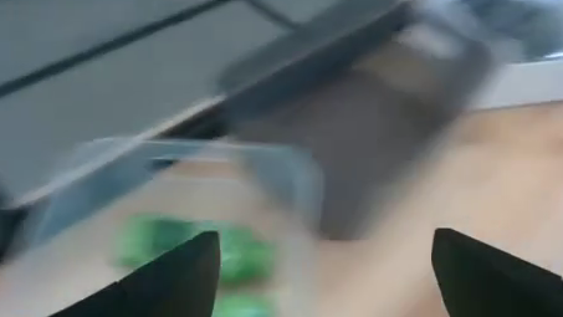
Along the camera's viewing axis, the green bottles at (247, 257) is 11 inches out.
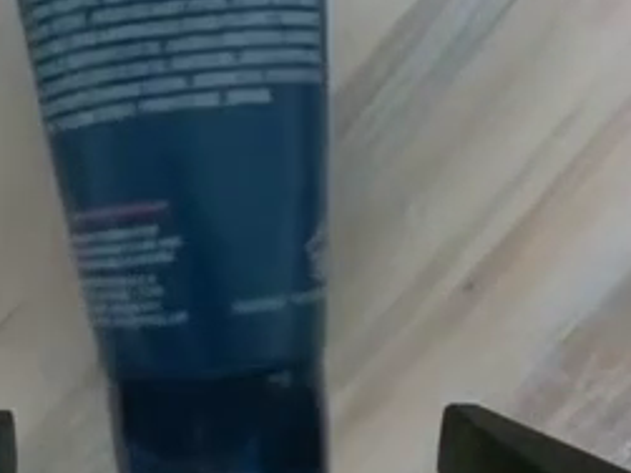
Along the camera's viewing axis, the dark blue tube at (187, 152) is 4 inches out.
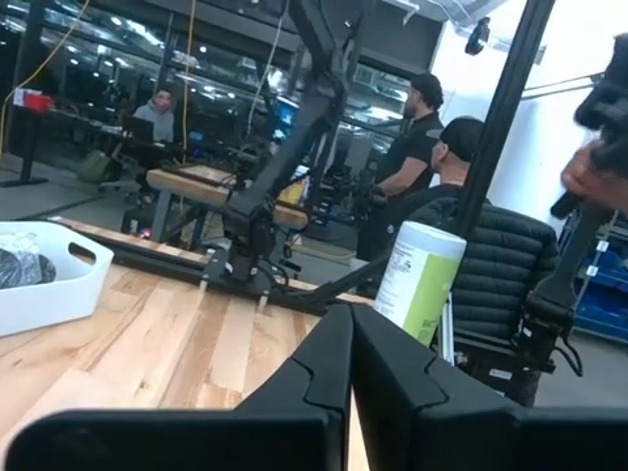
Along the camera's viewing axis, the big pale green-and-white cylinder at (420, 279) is 25 inches out.
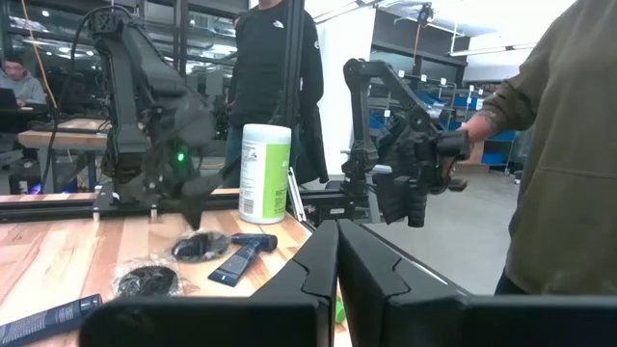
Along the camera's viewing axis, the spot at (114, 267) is 19 inches out.
